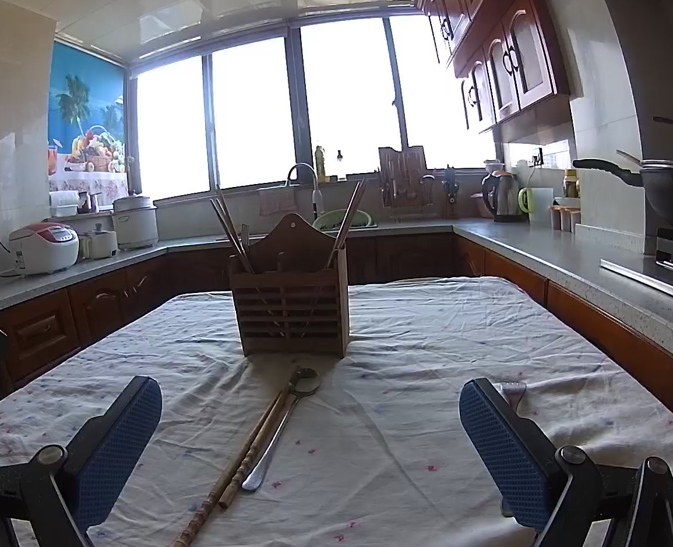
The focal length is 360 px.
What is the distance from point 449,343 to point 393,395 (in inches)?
5.77

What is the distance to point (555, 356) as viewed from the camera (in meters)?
0.379

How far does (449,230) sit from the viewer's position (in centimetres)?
156.4

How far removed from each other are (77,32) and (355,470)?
271.8 centimetres

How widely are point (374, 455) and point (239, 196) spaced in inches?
86.05

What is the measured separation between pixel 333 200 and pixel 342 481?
1985 mm

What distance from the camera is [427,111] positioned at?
217.9 cm

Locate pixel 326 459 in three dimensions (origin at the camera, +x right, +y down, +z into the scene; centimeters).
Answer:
(-0.6, 15.0, 26.2)

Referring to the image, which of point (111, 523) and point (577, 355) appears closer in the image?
point (111, 523)

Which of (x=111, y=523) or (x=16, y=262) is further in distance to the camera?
(x=16, y=262)

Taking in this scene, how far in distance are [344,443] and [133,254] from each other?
164.3cm

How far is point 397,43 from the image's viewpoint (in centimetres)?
210.1

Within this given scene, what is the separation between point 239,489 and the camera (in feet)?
0.748

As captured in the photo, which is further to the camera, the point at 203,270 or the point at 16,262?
the point at 203,270

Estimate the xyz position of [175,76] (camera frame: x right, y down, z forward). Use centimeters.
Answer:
(-122.0, -154.2, 227.2)

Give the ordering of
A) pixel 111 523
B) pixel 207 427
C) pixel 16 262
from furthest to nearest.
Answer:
pixel 16 262
pixel 207 427
pixel 111 523

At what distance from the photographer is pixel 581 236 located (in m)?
0.947

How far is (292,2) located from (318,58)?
1.500 ft

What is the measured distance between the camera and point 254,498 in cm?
21.8

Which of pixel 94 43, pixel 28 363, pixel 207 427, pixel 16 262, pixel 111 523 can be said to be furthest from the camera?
pixel 94 43

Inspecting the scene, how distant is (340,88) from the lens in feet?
7.263

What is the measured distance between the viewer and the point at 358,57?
2.155 metres

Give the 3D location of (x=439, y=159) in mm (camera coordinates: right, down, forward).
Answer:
(683, -743, 2220)
